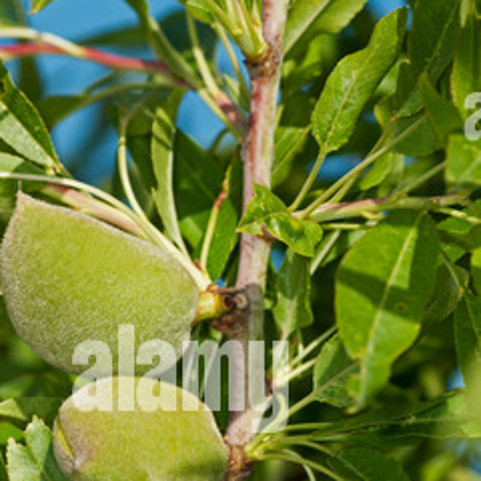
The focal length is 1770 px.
Input: What depth does the camera see the green almond fruit located at <91, 289> at?
Output: About 0.301m.
Input: please estimate depth for pixel <321, 435>
Output: About 0.316m.
Input: How far into the scene is pixel <107, 471>, counting from the camera?
Output: About 0.300m.
